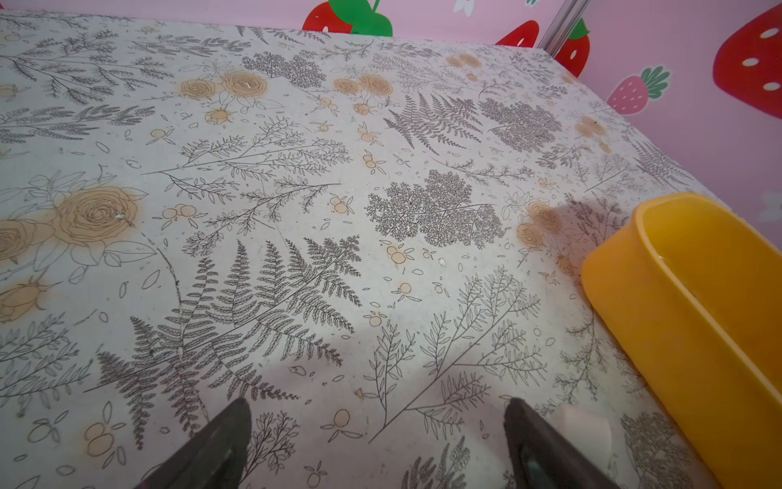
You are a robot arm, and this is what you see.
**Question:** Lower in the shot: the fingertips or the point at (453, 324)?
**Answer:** the fingertips

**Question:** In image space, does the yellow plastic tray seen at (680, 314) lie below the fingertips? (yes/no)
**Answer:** no

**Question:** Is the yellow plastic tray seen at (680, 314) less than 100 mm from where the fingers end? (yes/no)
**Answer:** no

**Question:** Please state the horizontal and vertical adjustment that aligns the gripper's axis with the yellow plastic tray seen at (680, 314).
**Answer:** 196 mm right and 23 mm down

